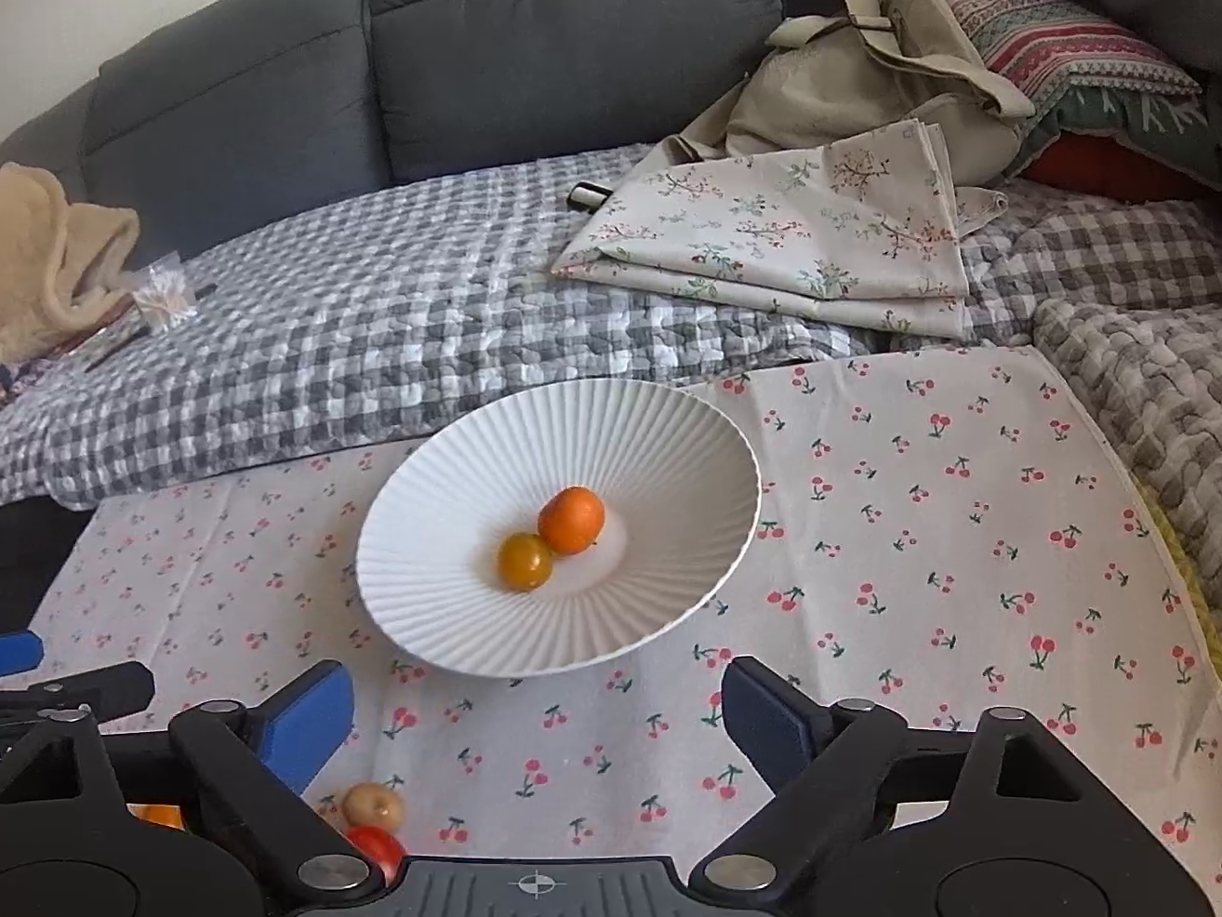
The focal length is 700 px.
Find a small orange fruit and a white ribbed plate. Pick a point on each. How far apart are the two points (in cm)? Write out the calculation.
Small orange fruit: at (571, 520), depth ≈ 35.7 cm
White ribbed plate: at (674, 474), depth ≈ 37.4 cm
Offset in the image plane ≈ 6.2 cm
Depth offset = 37.4 - 35.7 = 1.7 cm
Total distance = sqrt(offset in the image plane^2 + depth offset^2) = sqrt(6.2^2 + 1.7^2) = 6.4 cm
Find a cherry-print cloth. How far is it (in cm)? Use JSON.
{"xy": [953, 550], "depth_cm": 30.4}
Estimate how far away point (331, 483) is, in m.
0.489
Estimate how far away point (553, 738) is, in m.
0.303
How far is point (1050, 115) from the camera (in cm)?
39.3
